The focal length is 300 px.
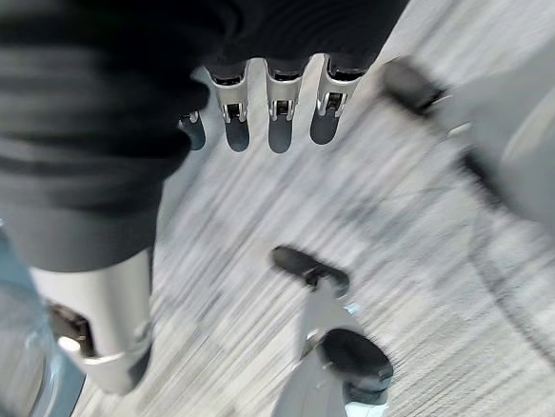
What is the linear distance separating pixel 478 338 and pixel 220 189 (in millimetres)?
608

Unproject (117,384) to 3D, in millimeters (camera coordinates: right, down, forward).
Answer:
(-42, 46, 75)

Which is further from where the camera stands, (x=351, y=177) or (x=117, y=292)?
(x=351, y=177)

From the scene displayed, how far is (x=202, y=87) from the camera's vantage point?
0.064m

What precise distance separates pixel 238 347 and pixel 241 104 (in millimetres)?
747

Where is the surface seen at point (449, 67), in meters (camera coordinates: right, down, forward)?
(0.280, -0.231, 0.522)

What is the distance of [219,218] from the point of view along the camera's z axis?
0.693m

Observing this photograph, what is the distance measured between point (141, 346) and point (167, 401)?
105.2 centimetres

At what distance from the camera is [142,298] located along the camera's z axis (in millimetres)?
68

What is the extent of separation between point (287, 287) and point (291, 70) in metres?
0.615

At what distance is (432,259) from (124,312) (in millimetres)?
635

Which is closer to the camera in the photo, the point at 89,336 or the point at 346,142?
the point at 89,336

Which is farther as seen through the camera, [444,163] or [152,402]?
[152,402]

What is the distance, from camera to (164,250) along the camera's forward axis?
760 mm

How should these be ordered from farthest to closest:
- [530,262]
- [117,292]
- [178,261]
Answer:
[178,261]
[530,262]
[117,292]

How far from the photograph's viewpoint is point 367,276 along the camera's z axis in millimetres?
639

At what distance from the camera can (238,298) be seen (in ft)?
2.392

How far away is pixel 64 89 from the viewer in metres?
0.043

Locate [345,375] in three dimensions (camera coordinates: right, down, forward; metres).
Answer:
(0.070, 0.175, 0.314)

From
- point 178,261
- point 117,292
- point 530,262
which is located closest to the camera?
point 117,292

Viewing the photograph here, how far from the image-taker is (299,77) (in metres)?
0.140

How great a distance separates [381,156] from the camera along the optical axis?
58.3 centimetres

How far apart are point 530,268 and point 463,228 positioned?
0.427 ft
